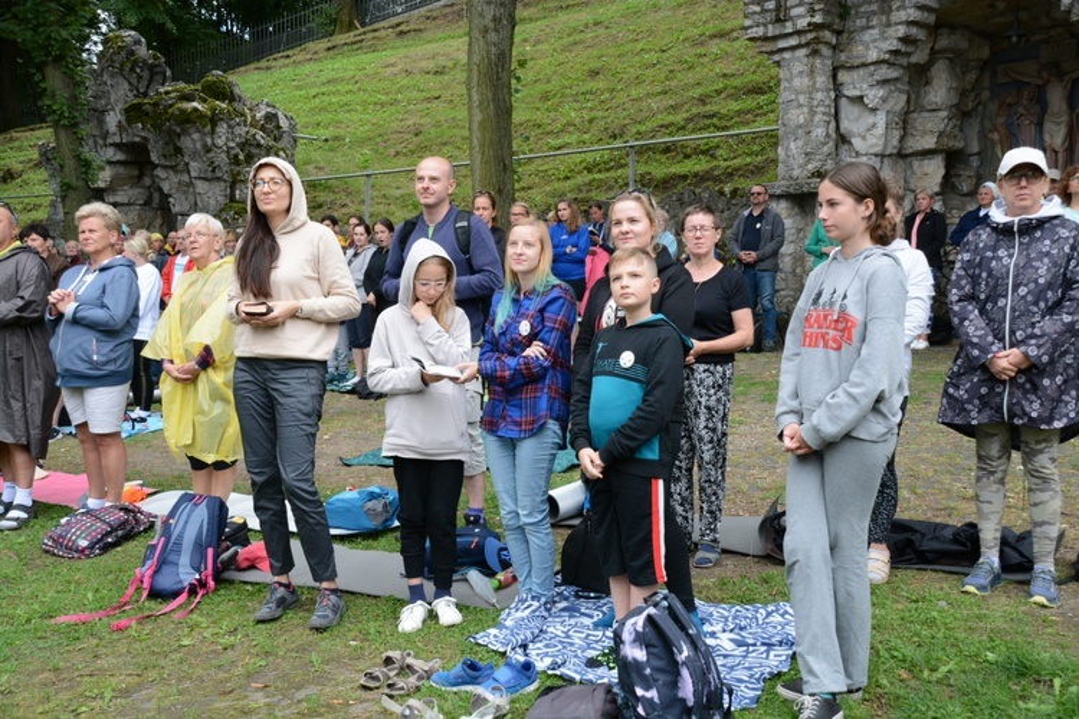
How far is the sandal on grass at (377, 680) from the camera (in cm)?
407.2
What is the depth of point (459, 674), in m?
4.01
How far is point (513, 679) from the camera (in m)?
4.00
